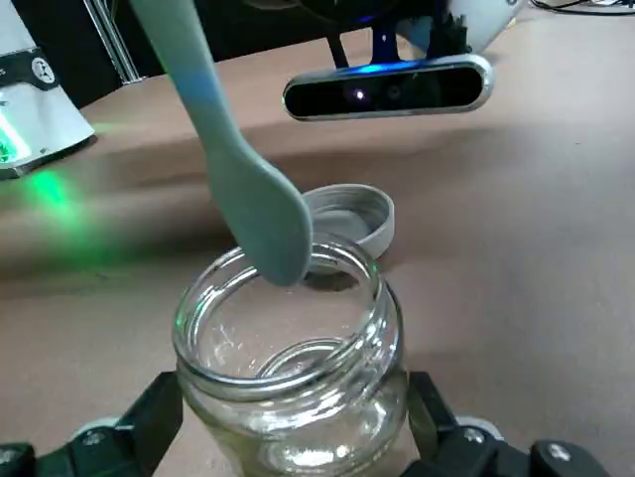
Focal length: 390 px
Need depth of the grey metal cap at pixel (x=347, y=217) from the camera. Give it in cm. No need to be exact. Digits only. 28
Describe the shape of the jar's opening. The jar has a wide, round opening.
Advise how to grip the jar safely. Gently and evenly around its sides, since it looks like glass.
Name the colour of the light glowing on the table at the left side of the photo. Green
